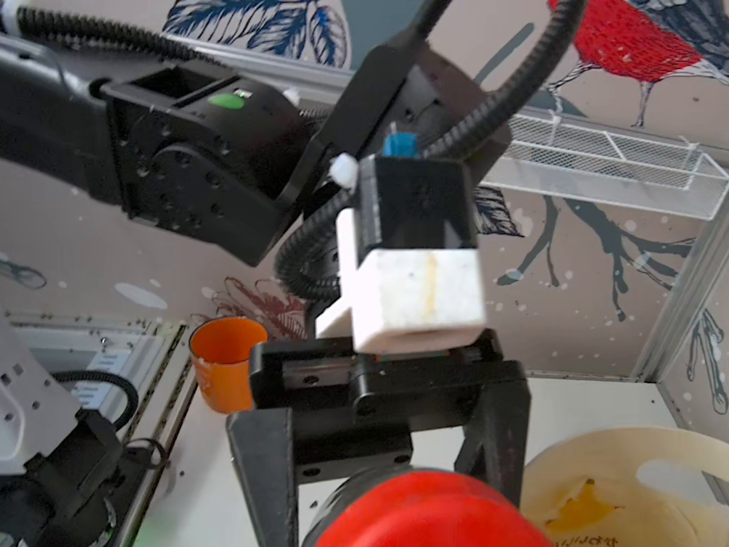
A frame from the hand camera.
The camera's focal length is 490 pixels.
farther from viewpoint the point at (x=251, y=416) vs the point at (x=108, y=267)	point at (x=108, y=267)
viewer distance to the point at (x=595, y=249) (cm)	69.4
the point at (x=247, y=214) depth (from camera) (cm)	24.2
